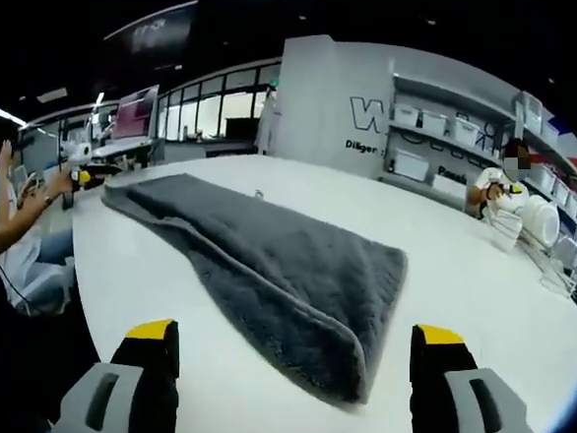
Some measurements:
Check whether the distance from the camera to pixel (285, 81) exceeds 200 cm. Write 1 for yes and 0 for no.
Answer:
1
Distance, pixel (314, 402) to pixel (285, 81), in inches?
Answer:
132.4 in.
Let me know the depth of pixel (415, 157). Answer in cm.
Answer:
191.1 cm.
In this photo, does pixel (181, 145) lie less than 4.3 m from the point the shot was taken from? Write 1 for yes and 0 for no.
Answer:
1
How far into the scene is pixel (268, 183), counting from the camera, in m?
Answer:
0.649 m.
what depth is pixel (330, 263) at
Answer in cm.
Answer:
26.5 cm.
